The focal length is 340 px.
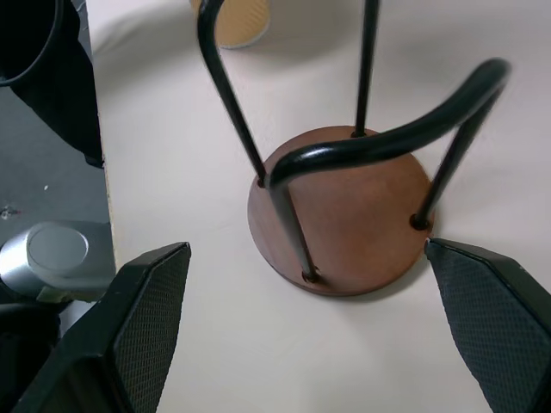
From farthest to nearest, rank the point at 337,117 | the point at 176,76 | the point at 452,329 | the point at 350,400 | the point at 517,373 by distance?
the point at 176,76, the point at 337,117, the point at 350,400, the point at 452,329, the point at 517,373

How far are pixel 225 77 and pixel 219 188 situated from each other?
103 millimetres

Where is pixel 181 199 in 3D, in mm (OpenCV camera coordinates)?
(-57, -4, 219)

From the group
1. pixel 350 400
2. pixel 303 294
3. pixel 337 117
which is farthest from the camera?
pixel 337 117

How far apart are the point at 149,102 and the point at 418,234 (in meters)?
0.212

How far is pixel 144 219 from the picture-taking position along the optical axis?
0.218 metres

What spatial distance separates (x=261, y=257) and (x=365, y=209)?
0.210 feet

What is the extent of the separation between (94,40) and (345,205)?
0.889ft

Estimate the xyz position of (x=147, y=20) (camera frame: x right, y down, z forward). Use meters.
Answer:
(-0.110, -0.166, 0.302)

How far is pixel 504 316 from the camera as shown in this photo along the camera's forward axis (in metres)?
0.068

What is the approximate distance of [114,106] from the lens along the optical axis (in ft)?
0.873

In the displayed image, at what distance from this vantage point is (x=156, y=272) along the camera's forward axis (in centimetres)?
7.6

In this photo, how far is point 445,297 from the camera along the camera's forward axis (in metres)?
0.092

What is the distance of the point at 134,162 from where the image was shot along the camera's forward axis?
240 millimetres

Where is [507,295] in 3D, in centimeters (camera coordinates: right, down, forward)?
(4.7, 1.8, 6.7)

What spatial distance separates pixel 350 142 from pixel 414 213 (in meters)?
0.130

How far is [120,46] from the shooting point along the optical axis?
295 mm

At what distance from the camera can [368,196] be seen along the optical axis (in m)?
0.192

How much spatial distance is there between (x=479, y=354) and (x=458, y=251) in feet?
0.079

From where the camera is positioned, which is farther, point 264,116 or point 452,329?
point 264,116

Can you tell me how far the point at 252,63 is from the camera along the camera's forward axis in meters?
0.257

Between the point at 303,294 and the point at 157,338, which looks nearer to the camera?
the point at 157,338

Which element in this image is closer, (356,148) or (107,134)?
(356,148)
